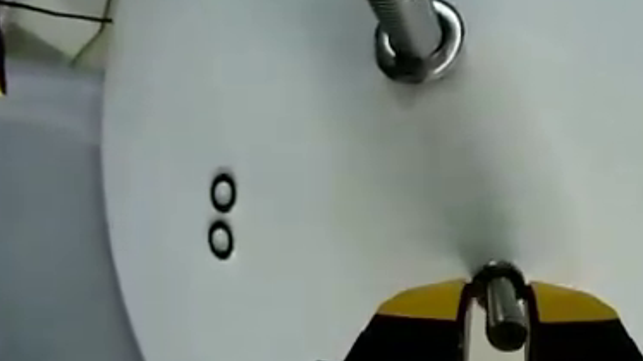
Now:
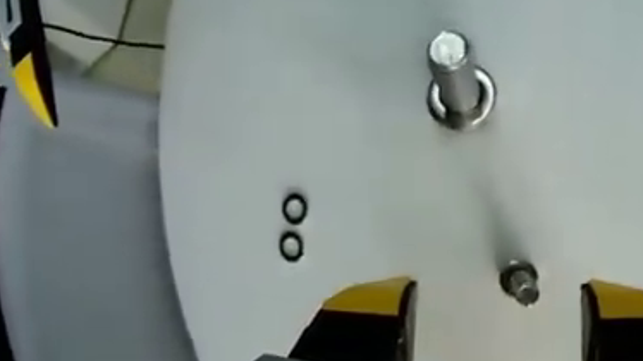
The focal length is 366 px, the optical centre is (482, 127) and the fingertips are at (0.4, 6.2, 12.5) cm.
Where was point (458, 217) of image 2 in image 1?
[414, 196]
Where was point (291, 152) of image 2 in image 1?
[231, 126]
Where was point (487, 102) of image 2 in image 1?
[452, 43]
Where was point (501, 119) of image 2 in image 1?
[471, 66]
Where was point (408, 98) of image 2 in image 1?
[360, 53]
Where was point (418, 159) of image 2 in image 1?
[368, 126]
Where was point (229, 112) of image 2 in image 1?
[167, 83]
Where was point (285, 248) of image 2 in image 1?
[214, 242]
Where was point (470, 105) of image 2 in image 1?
[429, 48]
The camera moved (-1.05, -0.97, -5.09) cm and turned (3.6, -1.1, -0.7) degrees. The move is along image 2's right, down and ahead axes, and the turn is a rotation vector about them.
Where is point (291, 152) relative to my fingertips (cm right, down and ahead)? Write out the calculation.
In image 1: (231, 126)
Lens distortion: too large to triangulate
Depth by eye ≈ 20.6 cm
Right of the camera ≈ -11.9 cm
Down from the camera ≈ 1.6 cm
From the fingertips = (right, down, depth) - fingertips = (-11.9, 1.6, 20.6) - (0.4, 6.2, 12.5) = (-12.3, -4.6, 8.1) cm
Is that point where the fingertips would close? no
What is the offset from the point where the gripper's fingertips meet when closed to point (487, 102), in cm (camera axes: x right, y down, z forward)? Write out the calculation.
In image 1: (452, 43)
Lens distortion: small
Without the rotation = (452, 43) rotated by (-3.6, 1.1, 0.7) degrees = (460, 67)
Parallax in y = 67 - 102 = -35 px
Pixels from centre = 67 - 127 = -60 px
Depth = (focal length · move down - pixels from centre · move ahead) / parallax = (366 · (-0.97) - (-60) · (-5.09)) / (-35) = (-355.02 - 305.4) / (-35) = -660.42 / (-35) = 18.9 cm
Right of the camera = (x - centre x) · depth / focal length = (487 - 482) · 18.9 / 366 = 0.3 cm
Down from the camera = (y - centre y) · depth / focal length = (102 - 127) · 18.9 / 366 = -1.3 cm
From the fingertips = (right, down, depth) - fingertips = (0.3, -1.3, 18.9) - (0.4, 6.2, 12.5) = (-0.1, -7.5, 6.4) cm
Is that point where the fingertips would close? no
